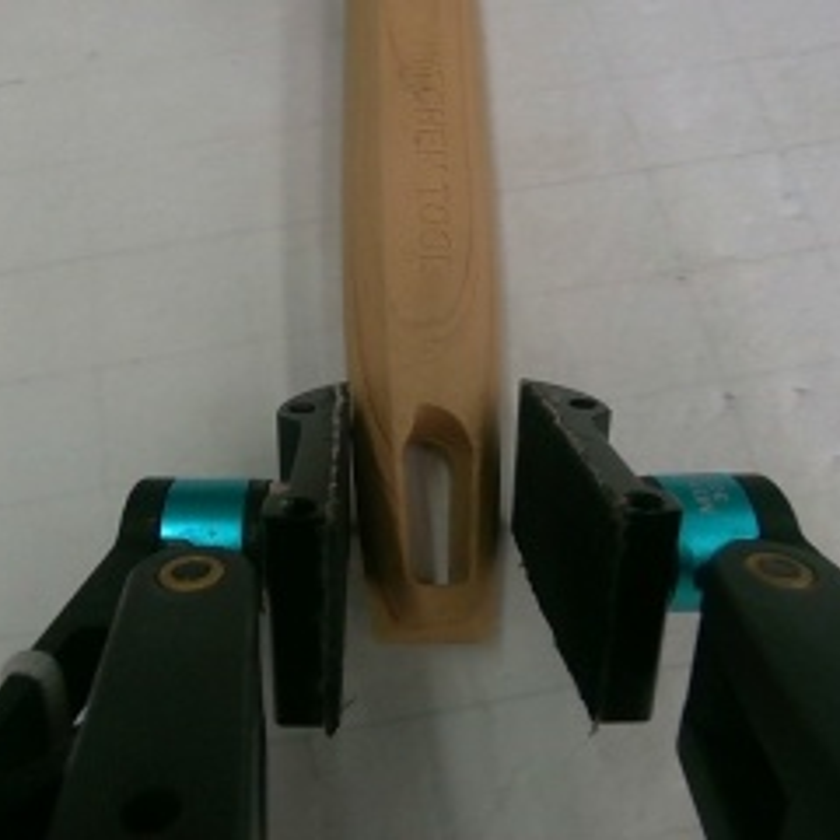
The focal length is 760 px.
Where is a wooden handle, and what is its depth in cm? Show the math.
Pixel: (414, 201)
Edges: (349, 321), (496, 318)
Size in pixels = √((496 − 349)² + (321 − 318)²) = 147 px
Actual size ≈ 1.8 cm
Distance from the camera = focal length × actual size ÷ size in pixels = 760 × 1.8 ÷ 147 = 9.3 cm
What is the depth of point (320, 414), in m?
0.085
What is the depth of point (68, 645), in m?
0.064
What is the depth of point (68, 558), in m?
0.109
